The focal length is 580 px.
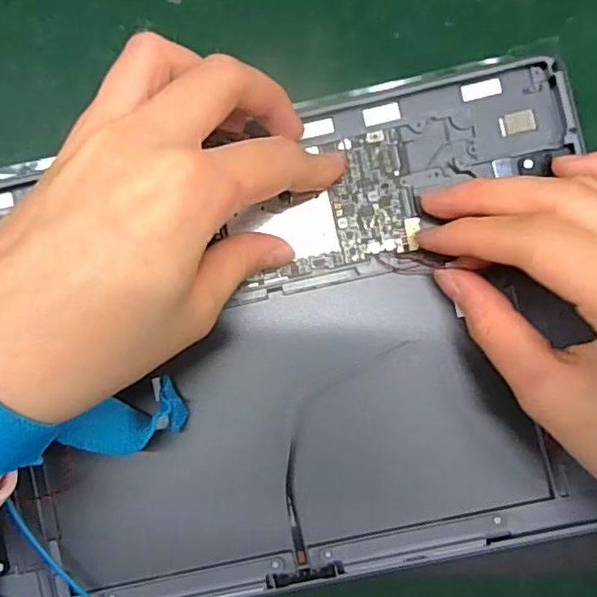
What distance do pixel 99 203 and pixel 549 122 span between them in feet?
0.540

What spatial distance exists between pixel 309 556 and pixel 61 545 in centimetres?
9.2

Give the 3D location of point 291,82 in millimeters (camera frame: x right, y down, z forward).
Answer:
(-4, -88, 246)

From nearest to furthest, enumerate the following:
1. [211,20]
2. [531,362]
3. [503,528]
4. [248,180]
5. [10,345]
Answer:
[10,345] → [248,180] → [531,362] → [503,528] → [211,20]

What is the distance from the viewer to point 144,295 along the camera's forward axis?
146 millimetres

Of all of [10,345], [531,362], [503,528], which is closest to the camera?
[10,345]

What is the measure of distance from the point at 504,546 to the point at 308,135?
6.41 inches

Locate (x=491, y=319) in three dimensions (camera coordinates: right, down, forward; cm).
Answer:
(6.2, 0.8, 19.6)

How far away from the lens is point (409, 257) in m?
0.218

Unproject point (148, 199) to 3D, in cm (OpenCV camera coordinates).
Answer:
(-3.8, -2.4, 14.4)

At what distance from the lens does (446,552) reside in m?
0.206

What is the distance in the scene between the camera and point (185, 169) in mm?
146

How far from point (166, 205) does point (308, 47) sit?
13.5cm

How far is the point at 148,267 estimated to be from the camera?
14.5 cm

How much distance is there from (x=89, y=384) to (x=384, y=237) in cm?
11.9

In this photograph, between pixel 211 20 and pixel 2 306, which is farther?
pixel 211 20

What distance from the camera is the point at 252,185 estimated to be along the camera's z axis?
0.164 metres

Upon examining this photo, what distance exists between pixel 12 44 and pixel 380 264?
0.595 ft

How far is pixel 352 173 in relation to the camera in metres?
0.218

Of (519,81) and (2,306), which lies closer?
(2,306)

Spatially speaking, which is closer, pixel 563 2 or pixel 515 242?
pixel 515 242

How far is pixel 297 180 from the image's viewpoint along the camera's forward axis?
0.181 m

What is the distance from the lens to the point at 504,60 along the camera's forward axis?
0.224 metres
